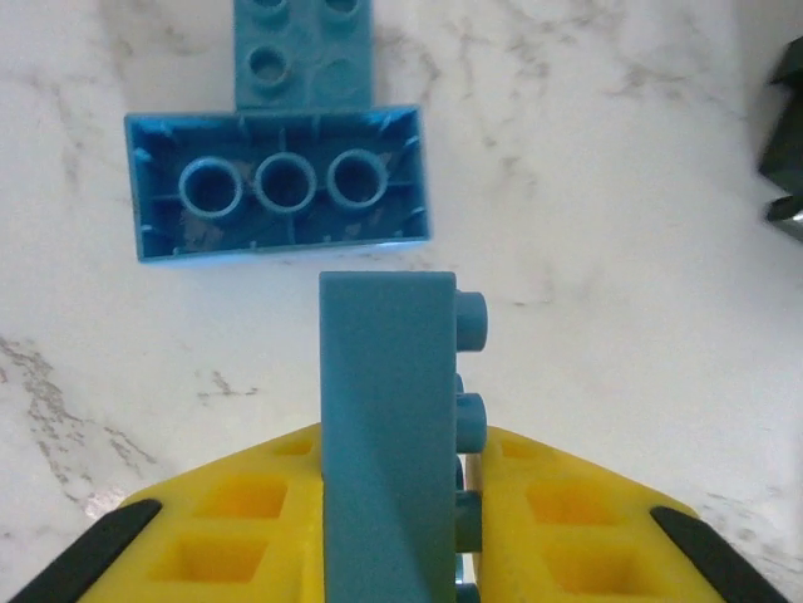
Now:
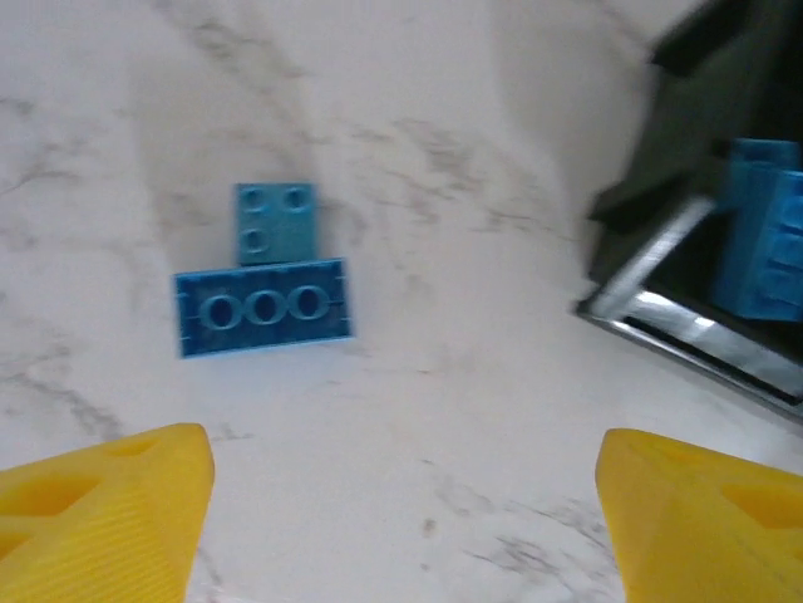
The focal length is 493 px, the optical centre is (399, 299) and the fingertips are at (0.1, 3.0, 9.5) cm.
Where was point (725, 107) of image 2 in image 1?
out of view
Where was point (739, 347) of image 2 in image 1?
out of view
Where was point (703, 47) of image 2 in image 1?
out of view
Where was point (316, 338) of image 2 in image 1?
[365, 239]
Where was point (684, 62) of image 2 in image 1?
out of view
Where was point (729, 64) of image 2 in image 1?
out of view
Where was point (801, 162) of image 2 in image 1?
out of view
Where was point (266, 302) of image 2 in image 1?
[286, 175]
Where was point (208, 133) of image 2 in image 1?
out of view
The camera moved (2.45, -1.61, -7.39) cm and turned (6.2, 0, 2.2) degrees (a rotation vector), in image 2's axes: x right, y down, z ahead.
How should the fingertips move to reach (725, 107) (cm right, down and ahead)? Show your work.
In image 1: out of view, so can't triangulate
Estimated depth ≈ 16.1 cm
Right of the camera ≈ 10.8 cm
Down from the camera ≈ -6.4 cm
From the fingertips = (right, down, depth) - fingertips = (10.8, -6.4, 16.1) - (0.1, 3.0, 9.5) = (10.7, -9.4, 6.6) cm
Would the fingertips close on that exact spot? no
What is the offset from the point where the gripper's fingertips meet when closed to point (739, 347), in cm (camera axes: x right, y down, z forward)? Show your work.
In image 1: out of view, so can't triangulate
Estimated depth ≈ 19.5 cm
Right of the camera ≈ 13.6 cm
Down from the camera ≈ 1.9 cm
From the fingertips = (right, down, depth) - fingertips = (13.6, 1.9, 19.5) - (0.1, 3.0, 9.5) = (13.5, -1.1, 10.0) cm
Would the fingertips close on that exact spot? no
